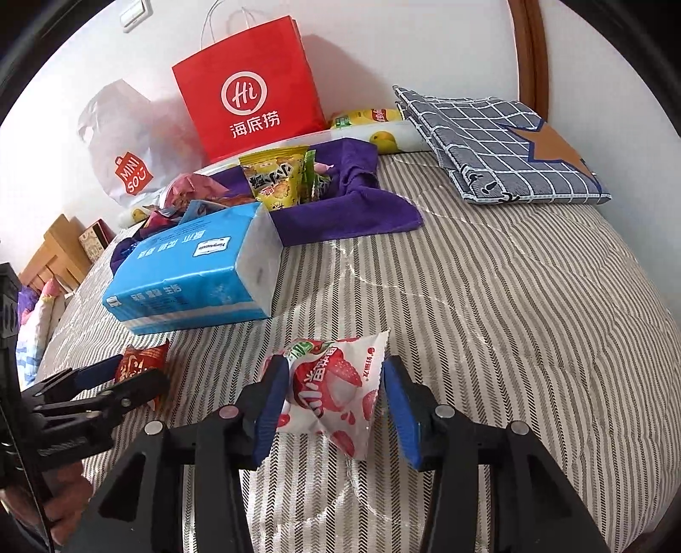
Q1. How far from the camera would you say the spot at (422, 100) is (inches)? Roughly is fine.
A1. 12 in, roughly.

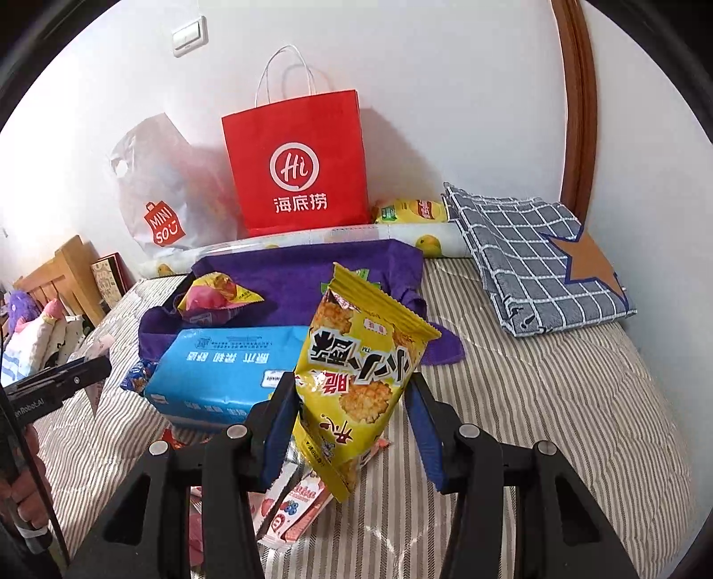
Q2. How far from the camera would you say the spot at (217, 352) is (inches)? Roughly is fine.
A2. 8 in, roughly.

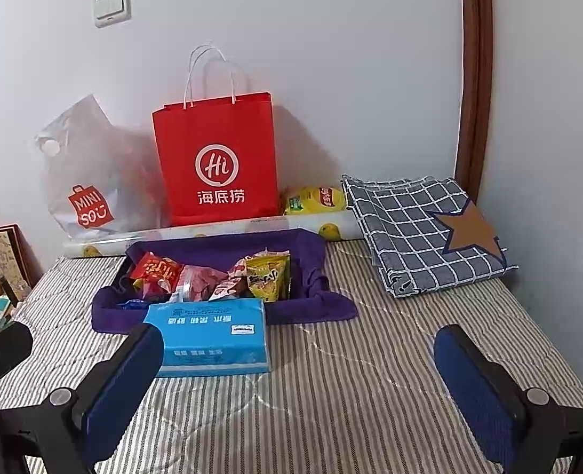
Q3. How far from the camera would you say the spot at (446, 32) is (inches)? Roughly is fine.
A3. 23 in, roughly.

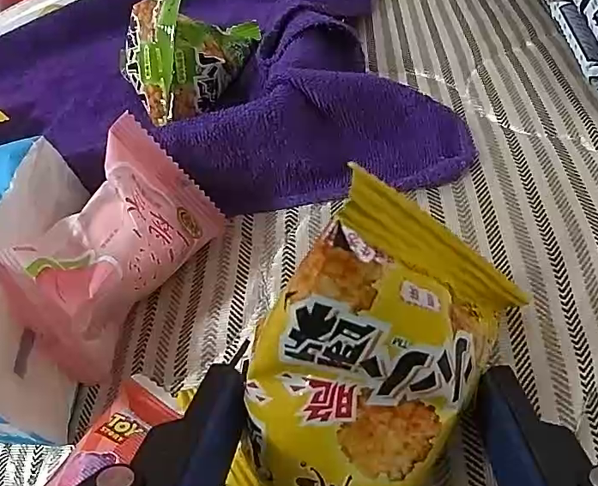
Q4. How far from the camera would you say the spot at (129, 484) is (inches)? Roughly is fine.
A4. 3 in, roughly.

